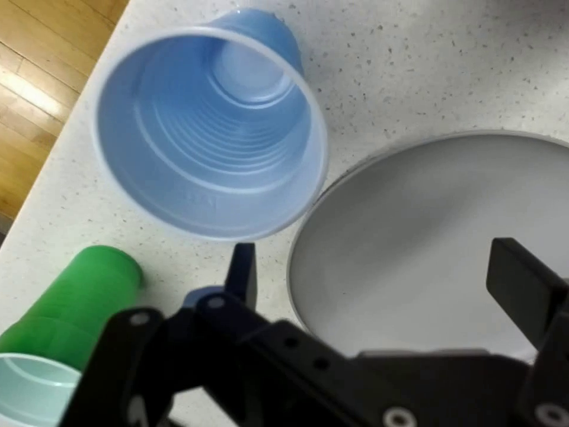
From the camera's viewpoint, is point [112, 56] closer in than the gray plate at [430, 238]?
Yes.

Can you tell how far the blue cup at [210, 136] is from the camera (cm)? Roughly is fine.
24 cm.

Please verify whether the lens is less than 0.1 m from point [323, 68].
No.

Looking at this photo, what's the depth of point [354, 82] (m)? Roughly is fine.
0.27 m.

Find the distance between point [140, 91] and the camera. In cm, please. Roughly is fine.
19 cm.

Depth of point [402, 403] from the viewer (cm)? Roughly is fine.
7 cm.

